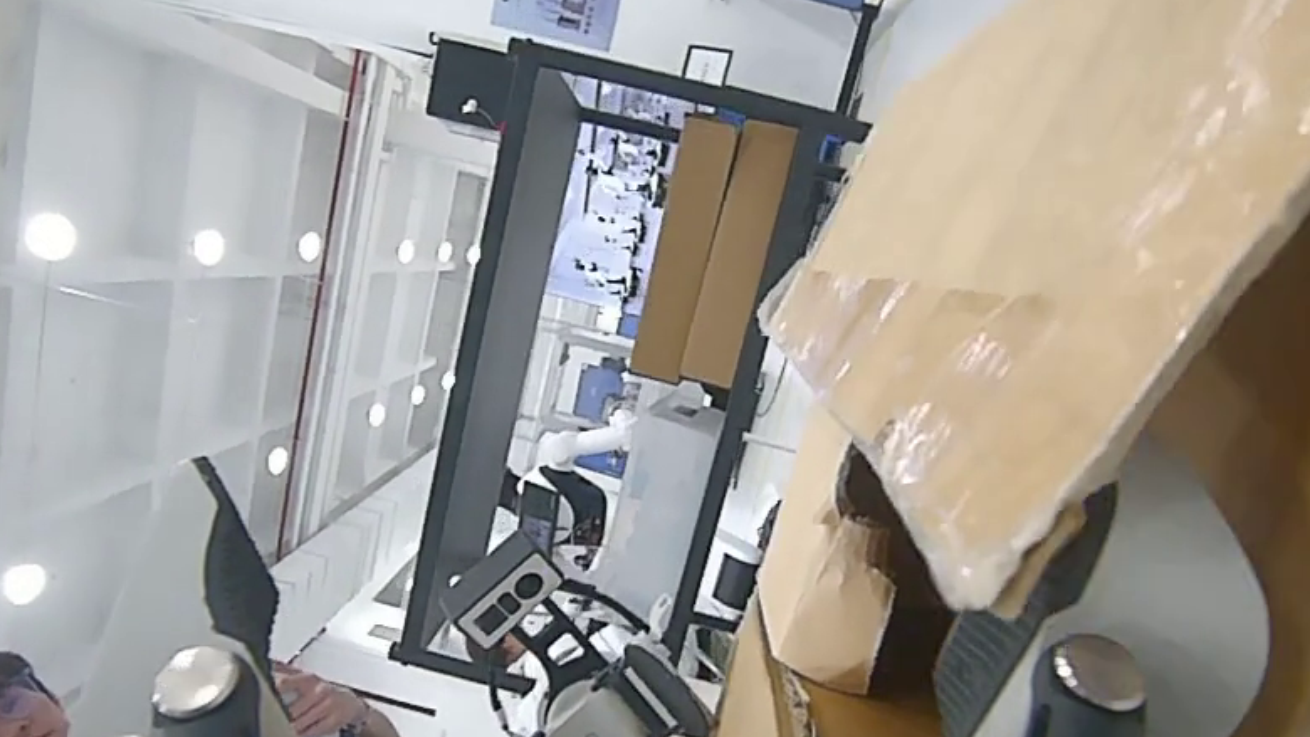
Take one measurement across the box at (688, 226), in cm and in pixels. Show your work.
True span ≈ 30.6 cm
Opposite edges: (652, 378), (714, 117)
Apparent span = √((714 - 652)² + (378 - 117)²) = 268 px
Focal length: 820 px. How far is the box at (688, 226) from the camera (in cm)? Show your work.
Depth = focal length · true span / apparent span = 820 · 30.6 / 268 = 93.6 cm
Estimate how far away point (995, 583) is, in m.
0.094
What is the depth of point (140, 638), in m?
0.087
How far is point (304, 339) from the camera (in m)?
5.401
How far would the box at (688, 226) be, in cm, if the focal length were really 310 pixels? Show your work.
Depth = focal length · true span / apparent span = 310 · 30.6 / 268 = 35.4 cm
